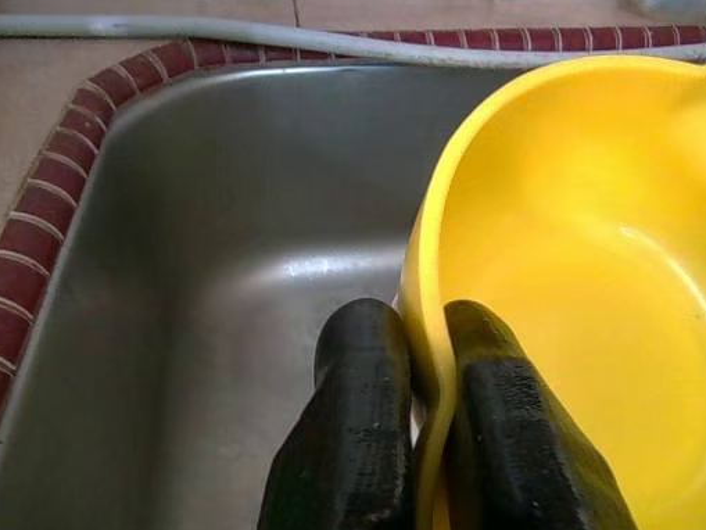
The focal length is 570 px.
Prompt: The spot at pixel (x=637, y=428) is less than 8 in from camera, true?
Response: Yes

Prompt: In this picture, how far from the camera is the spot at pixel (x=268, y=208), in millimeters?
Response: 346 mm

